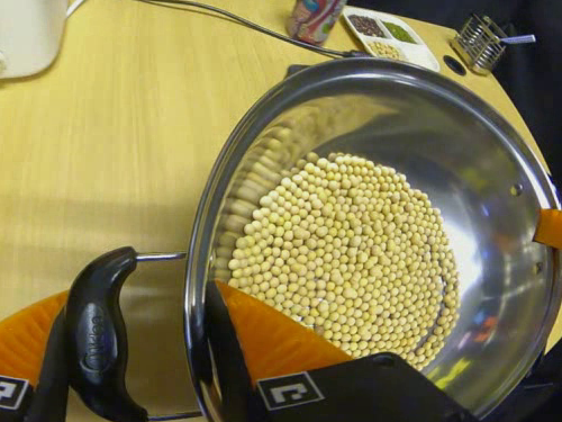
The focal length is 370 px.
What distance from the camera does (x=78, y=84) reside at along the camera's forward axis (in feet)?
0.98

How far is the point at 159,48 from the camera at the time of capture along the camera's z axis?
1.176 feet

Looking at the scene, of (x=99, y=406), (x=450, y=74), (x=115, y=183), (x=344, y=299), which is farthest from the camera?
(x=450, y=74)

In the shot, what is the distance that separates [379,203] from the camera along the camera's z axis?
0.26m

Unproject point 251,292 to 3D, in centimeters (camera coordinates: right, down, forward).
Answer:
(-1.4, 5.2, 20.2)

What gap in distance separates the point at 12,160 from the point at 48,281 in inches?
5.13

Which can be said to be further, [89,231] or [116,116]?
[116,116]

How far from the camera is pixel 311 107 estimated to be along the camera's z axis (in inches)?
7.78

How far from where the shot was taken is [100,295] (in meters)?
0.11

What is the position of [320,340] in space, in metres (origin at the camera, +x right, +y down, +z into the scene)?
(0.016, 0.047, 0.111)

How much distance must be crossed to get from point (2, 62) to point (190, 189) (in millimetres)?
230

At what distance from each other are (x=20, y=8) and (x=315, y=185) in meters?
0.29

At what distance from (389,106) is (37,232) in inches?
10.97

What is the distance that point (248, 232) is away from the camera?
21.5 centimetres

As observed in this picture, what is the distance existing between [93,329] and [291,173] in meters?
0.17

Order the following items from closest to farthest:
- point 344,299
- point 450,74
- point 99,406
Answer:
1. point 99,406
2. point 344,299
3. point 450,74

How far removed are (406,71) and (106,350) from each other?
0.23 m

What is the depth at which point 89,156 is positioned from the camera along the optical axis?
0.903ft

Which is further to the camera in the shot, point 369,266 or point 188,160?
point 188,160

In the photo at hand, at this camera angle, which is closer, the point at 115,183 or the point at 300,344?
the point at 300,344

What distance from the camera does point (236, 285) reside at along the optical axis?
0.653 ft

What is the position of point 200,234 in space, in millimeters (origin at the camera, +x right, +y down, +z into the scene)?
(-30, 10, 134)

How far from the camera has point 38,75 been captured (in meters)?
0.29
